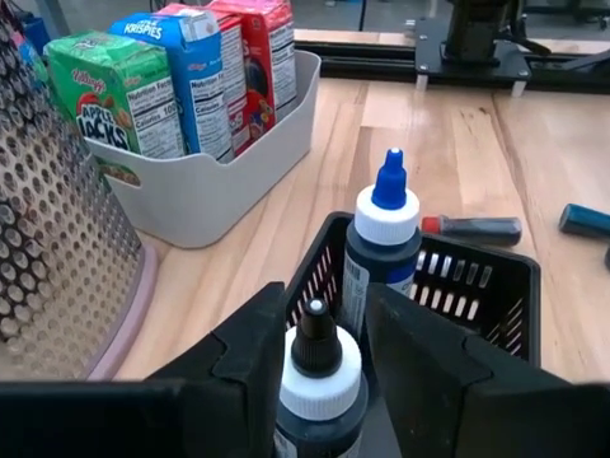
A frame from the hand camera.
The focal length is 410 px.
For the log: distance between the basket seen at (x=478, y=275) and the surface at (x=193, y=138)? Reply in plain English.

Around 20.8 centimeters, point to point.

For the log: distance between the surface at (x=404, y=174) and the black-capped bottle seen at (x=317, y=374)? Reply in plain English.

Around 9.0 centimeters, point to point.

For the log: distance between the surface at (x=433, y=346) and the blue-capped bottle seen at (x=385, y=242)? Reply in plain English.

Around 10.8 centimeters, point to point.

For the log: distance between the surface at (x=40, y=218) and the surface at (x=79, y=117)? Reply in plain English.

Around 11.9 centimeters, point to point.

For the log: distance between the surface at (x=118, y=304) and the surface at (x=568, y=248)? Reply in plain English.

Around 30.5 centimeters, point to point.

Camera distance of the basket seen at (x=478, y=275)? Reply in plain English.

Roughly 22.7 centimeters from the viewpoint.

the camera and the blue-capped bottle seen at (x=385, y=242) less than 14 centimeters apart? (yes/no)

No

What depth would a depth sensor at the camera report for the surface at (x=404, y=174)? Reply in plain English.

Estimated at 17.0 centimeters.

